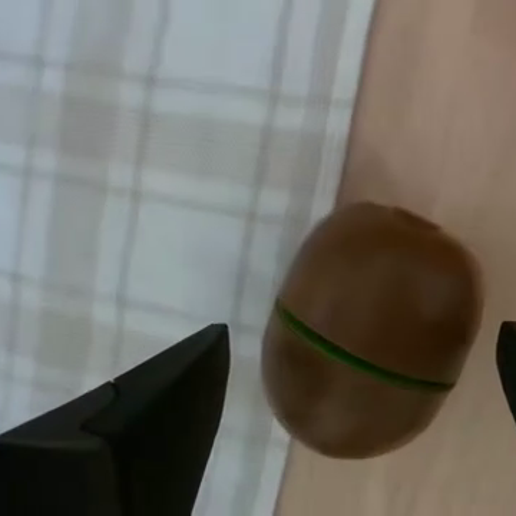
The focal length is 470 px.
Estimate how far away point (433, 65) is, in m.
0.128
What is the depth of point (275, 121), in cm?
13.1
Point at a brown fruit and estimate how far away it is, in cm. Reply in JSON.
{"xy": [377, 313], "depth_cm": 9.6}
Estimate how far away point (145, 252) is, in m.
0.141
